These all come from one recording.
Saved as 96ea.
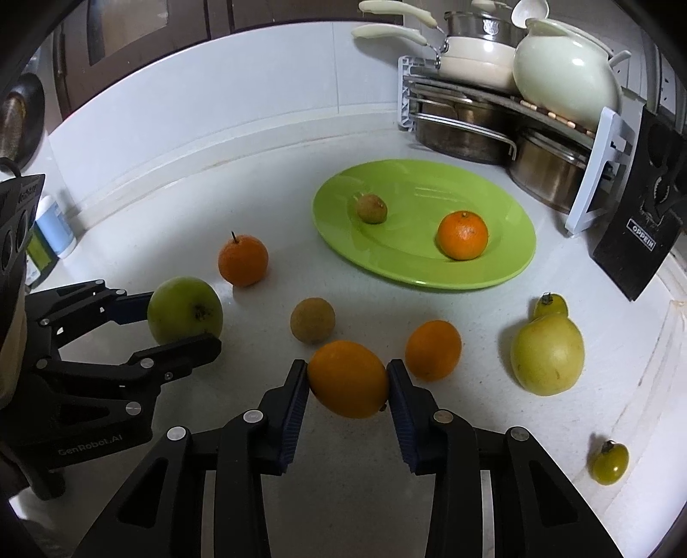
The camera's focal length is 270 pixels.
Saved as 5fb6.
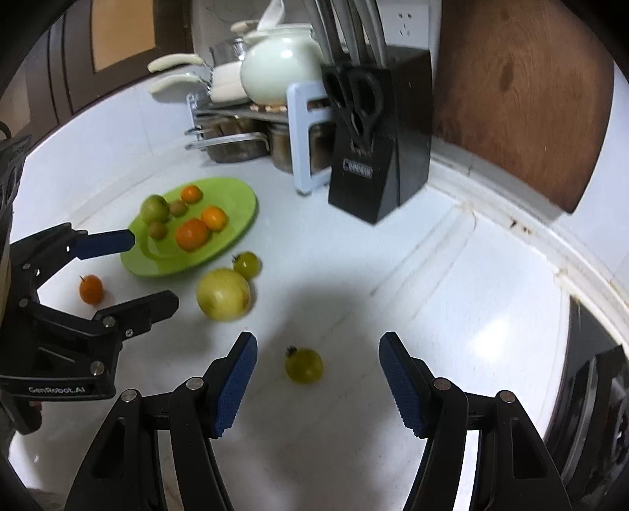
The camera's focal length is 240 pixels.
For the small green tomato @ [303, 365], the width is 3 centimetres.
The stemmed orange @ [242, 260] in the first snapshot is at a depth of 18 centimetres.
